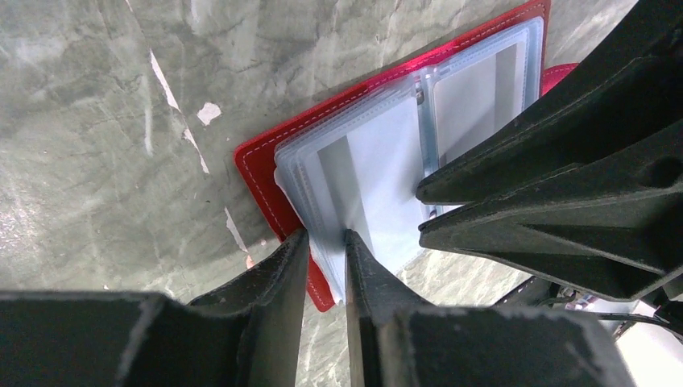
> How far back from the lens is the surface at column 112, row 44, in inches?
Approx. 3.6in.
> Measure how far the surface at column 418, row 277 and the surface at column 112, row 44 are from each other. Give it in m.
Approx. 0.202m.
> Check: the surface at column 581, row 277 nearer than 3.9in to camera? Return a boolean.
False
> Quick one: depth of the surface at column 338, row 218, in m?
Approx. 0.141m.
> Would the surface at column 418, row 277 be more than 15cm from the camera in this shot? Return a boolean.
True
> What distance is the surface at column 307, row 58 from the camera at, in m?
Approx. 0.121m.
